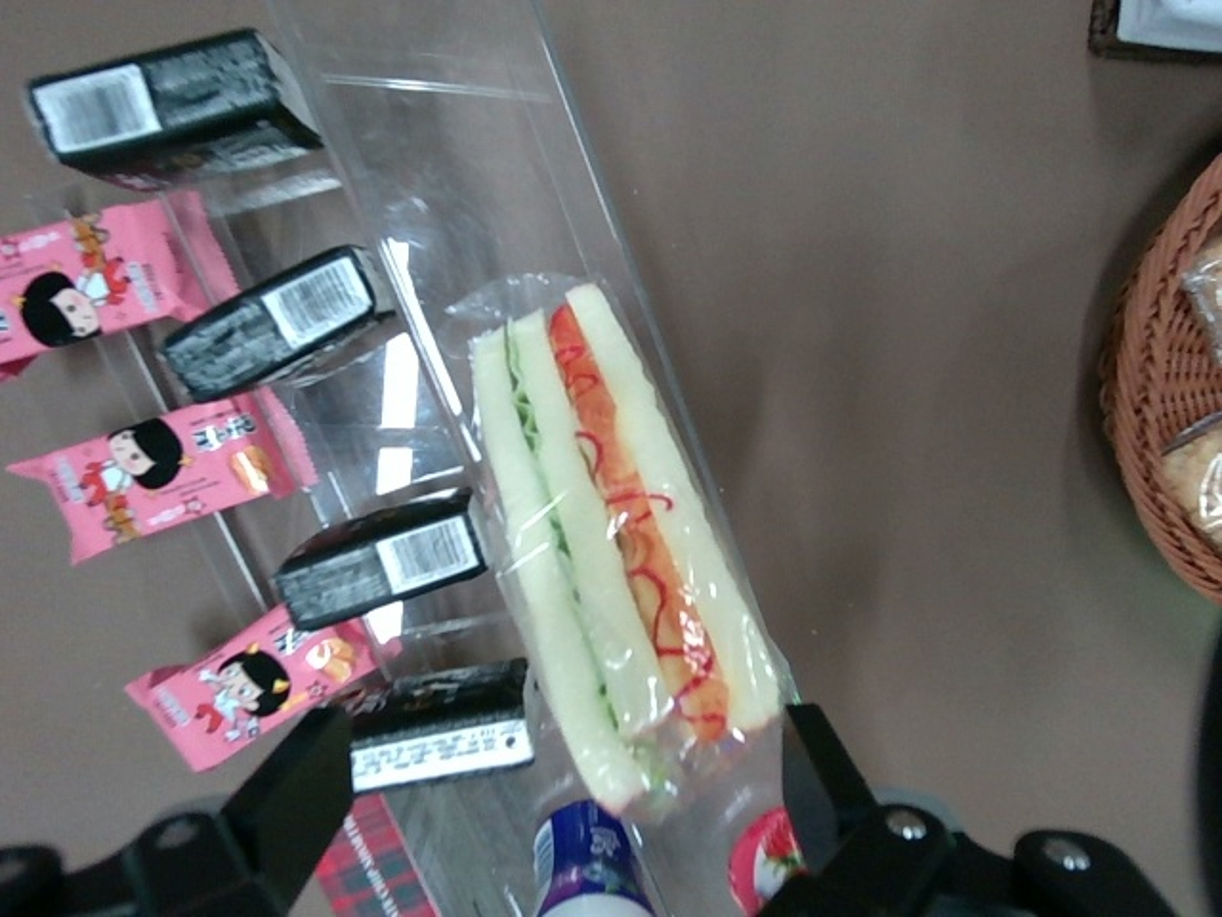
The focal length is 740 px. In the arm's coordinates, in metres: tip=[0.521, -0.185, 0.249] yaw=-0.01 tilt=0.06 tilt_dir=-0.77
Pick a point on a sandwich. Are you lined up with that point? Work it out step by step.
Sandwich: at (623, 572)
Going straight down, the gripper lands at: (574, 685)
Offset right in the picture ≈ 0.012 m
Offset up in the picture ≈ 0.021 m
Picture right, in the arm's axes = (cos(yaw), sin(yaw)) = (cos(-0.01), sin(-0.01)) = (1.000, -0.010)
Picture up, in the arm's axes = (-sin(yaw), cos(yaw)) = (0.010, 1.000)
Move = offset right · picture right + offset up · picture up = 0.012 · (1.000, -0.010) + 0.021 · (0.010, 1.000) = (0.012, 0.021) m
New position = tip + move = (0.521, -0.185) + (0.012, 0.021) = (0.533, -0.164) m
Distance to move = √(0.012² + 0.021²) = 0.024 m
Lined up (within 0.02 m)? 0.024 ≥ 0.02, so no
